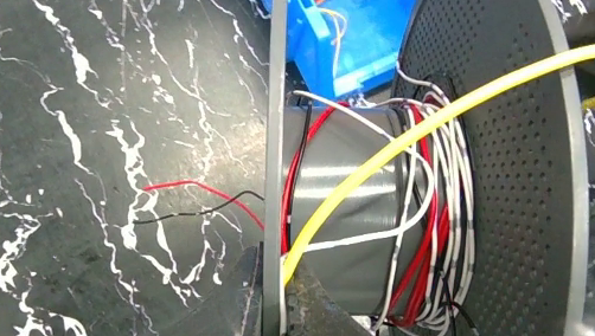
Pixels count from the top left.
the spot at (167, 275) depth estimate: 44.6 centimeters.
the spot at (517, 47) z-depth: 13.3 centimeters.
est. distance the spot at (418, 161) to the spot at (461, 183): 1.5 centimeters.
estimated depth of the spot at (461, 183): 15.7 centimeters.
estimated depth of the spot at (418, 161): 15.8 centimeters.
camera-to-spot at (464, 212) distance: 15.6 centimeters.
